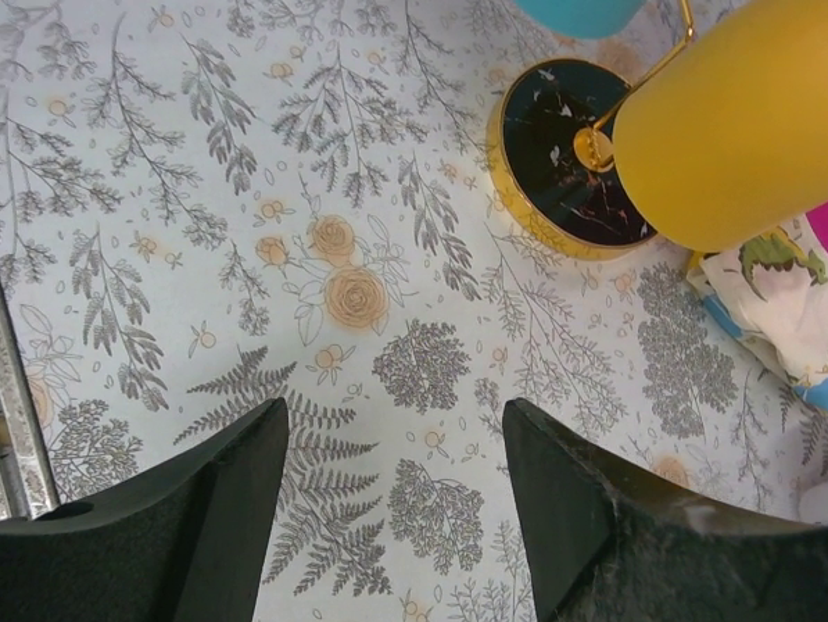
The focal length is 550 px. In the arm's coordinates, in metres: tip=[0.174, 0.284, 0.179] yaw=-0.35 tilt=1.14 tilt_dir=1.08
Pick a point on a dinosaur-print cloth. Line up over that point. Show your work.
Dinosaur-print cloth: pixel (769, 290)
Spot straight below the gripper: (315, 443)
Error right in the picture ≈ 0.293 m
Error up in the picture ≈ 0.101 m
Picture right, in the arm's axes = (cos(yaw), sin(yaw)) = (cos(-0.35), sin(-0.35)) = (0.939, -0.343)
Picture up, in the arm's axes = (-sin(yaw), cos(yaw)) = (0.343, 0.939)
Move = error right · picture right + error up · picture up = 0.293 · (0.939, -0.343) + 0.101 · (0.343, 0.939) = (0.310, -0.006) m
New position = tip + move = (0.174, 0.284) + (0.310, -0.006) = (0.484, 0.278) m
Length of the move = √(0.310² + (-0.006)²) = 0.310 m
Lined up already (within 0.02 m)? 0.310 ≥ 0.02, so no
